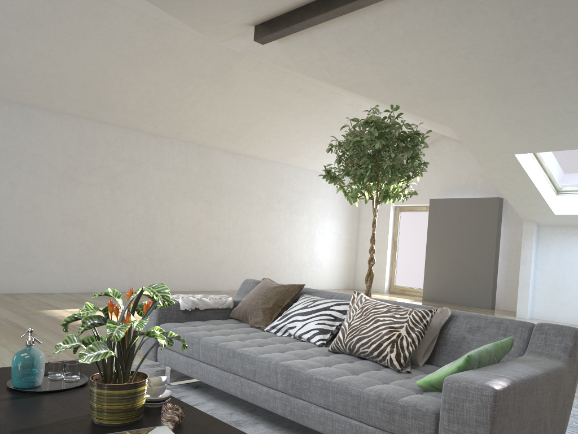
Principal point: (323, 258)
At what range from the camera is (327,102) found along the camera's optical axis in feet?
29.2

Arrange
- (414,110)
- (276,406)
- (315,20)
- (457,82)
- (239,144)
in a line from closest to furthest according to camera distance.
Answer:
1. (276,406)
2. (315,20)
3. (457,82)
4. (414,110)
5. (239,144)

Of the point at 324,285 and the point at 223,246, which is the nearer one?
the point at 223,246

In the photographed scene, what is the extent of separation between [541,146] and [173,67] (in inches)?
206

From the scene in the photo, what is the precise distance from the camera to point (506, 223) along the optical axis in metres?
10.2

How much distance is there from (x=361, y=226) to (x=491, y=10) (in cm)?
812

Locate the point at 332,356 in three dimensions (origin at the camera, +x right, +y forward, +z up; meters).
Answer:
(0.05, 2.66, -0.52)

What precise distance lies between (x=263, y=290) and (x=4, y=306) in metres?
4.36

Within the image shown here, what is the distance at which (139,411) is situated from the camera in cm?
173

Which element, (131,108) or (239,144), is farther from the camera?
(239,144)

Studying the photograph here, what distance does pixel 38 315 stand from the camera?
567cm

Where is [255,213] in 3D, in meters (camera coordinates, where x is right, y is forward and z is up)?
(-1.42, 10.50, 0.94)

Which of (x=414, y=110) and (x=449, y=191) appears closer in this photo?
(x=414, y=110)

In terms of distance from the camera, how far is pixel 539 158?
758cm

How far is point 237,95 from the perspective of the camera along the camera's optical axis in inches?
322

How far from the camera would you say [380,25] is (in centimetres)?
557

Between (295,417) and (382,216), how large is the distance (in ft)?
33.8

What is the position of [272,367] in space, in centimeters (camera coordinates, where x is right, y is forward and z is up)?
(-25, 247, -53)

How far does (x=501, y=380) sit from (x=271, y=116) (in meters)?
7.92

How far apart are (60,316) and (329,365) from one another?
14.4ft

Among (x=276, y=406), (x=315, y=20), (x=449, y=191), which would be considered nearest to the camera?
(x=276, y=406)

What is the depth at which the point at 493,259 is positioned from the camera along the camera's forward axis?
10006 millimetres

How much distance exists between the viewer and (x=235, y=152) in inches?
395
